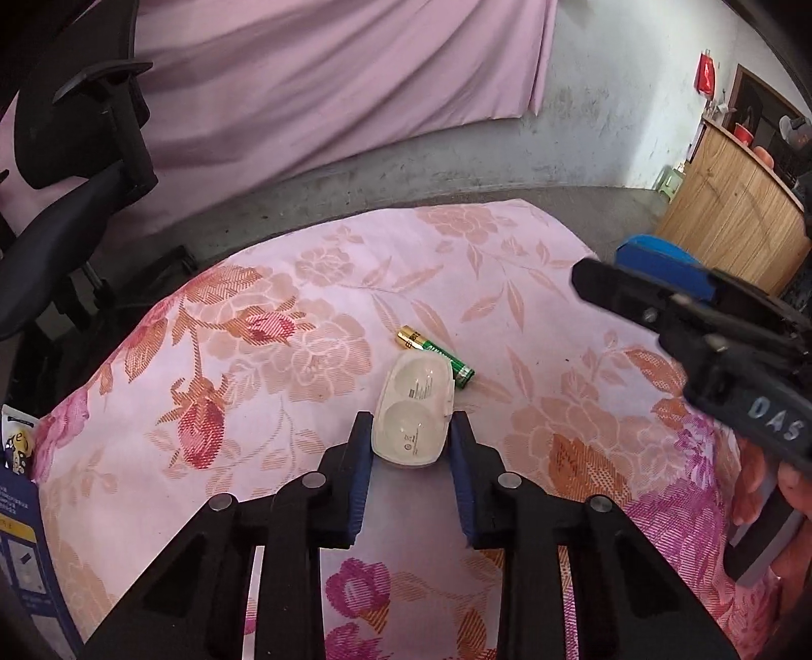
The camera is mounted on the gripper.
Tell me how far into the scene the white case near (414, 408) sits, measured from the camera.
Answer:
The depth is 11.9 cm.
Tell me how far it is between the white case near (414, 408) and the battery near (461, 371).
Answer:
Around 3.1 cm, point to point.
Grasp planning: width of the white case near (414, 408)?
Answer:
I'd put it at 2.9 cm.
